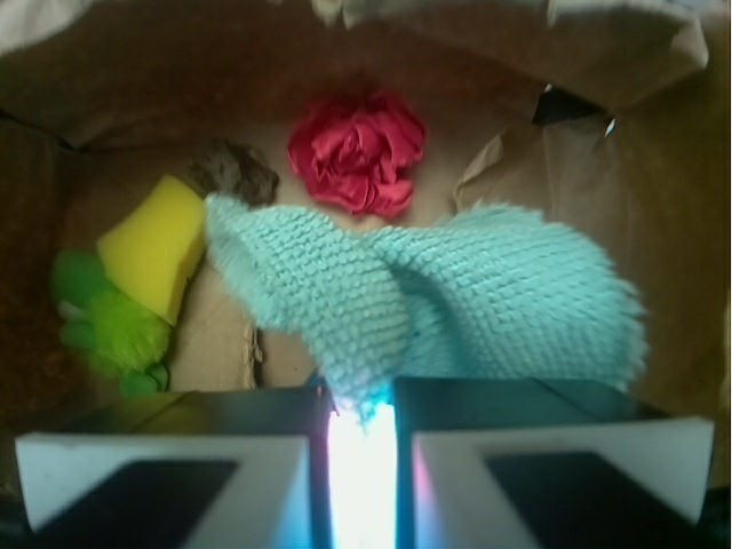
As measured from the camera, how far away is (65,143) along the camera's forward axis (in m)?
0.184

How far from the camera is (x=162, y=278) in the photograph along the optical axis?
6.94 inches

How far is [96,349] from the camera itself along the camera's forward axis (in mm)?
167

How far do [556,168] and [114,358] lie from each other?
24.1 cm

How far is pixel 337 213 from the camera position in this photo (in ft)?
0.681

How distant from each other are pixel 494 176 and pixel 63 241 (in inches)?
9.25

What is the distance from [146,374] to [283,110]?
0.153 metres

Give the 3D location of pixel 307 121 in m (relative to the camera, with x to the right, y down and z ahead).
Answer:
(-0.019, -0.073, 0.173)

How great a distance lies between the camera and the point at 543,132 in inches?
7.91

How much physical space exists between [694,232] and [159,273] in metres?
0.225

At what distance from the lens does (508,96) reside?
19.8 cm

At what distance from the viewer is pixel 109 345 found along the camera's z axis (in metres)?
0.167

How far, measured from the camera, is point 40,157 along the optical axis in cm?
17.3

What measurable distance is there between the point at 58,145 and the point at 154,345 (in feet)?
0.368

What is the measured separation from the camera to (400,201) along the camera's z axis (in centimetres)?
18.0

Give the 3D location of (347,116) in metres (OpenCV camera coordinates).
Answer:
(0.000, -0.072, 0.166)

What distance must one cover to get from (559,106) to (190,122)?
194 millimetres

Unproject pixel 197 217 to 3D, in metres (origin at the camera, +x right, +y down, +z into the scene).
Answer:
(-0.072, -0.029, 0.179)
